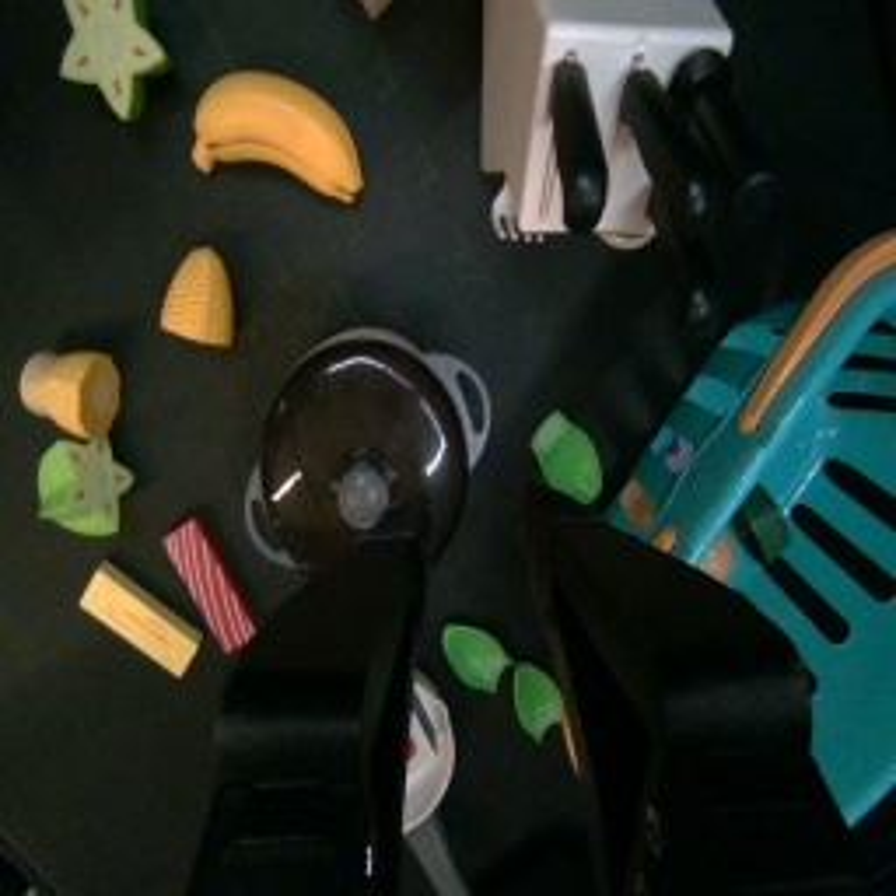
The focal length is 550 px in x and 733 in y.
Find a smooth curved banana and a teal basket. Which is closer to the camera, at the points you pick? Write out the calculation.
Smooth curved banana: at (243, 117), depth ≈ 28.1 cm
Teal basket: at (789, 470), depth ≈ 37.3 cm
Comparison: 28.1 < 37.3
Closer: smooth curved banana
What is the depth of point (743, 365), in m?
0.313
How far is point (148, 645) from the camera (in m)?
0.375
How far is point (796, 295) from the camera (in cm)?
35.0
